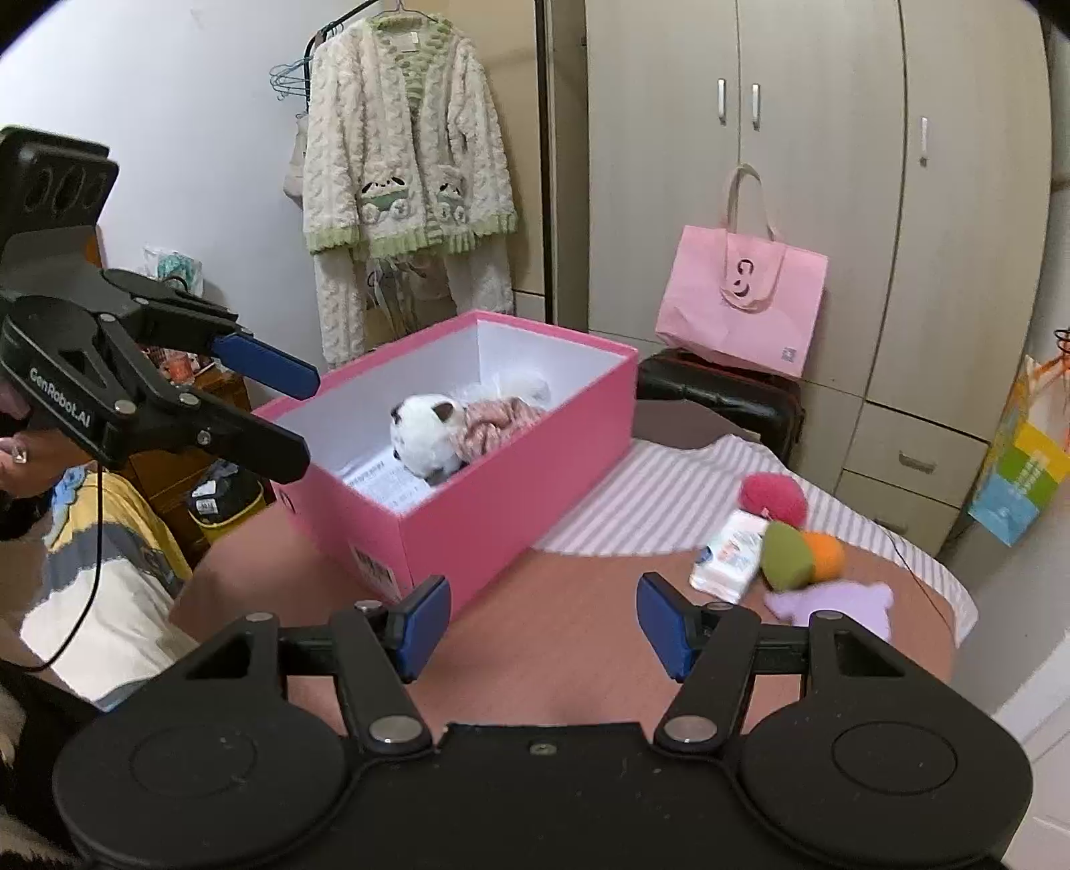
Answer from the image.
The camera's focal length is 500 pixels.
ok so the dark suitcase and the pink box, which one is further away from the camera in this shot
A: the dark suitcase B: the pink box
A
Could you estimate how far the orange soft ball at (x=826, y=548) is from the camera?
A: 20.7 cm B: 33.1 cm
B
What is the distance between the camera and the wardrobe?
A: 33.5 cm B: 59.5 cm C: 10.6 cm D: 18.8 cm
B
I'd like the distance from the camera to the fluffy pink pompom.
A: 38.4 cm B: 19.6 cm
A
